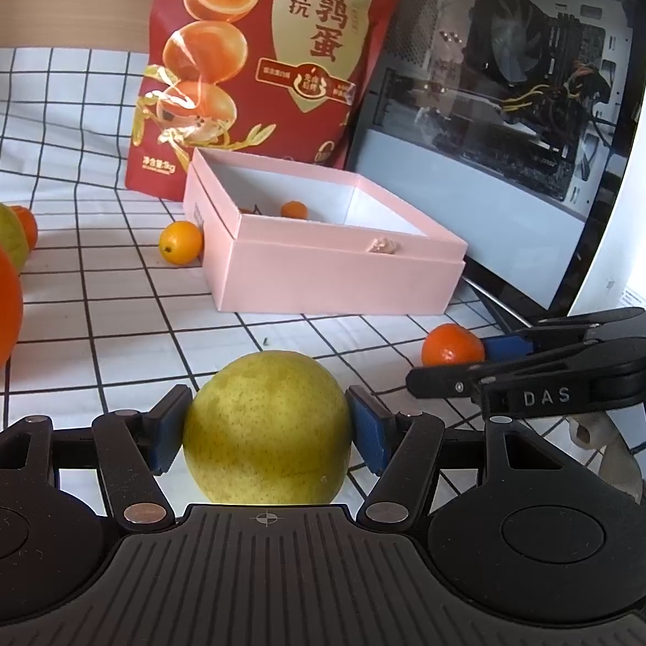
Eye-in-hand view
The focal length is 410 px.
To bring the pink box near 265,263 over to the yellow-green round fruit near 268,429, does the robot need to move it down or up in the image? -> Down.
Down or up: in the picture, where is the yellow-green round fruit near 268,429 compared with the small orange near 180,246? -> Down.
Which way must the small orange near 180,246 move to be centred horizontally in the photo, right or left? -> Right.
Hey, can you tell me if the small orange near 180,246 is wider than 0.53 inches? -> Yes.
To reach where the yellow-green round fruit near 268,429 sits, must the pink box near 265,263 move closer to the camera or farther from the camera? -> Closer.
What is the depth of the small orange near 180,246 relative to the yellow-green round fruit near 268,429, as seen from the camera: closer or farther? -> Farther.
